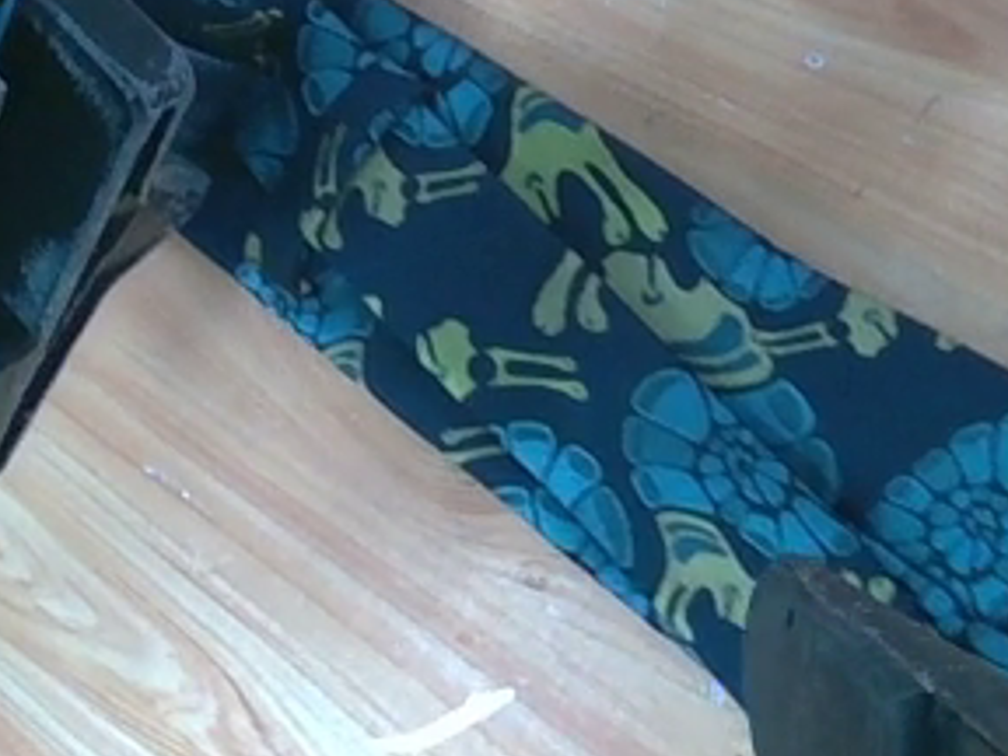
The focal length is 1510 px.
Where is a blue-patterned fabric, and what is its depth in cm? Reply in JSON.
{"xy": [691, 400], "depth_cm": 25.9}
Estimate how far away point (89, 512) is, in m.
0.327
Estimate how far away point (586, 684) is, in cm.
27.5
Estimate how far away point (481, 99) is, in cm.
27.3
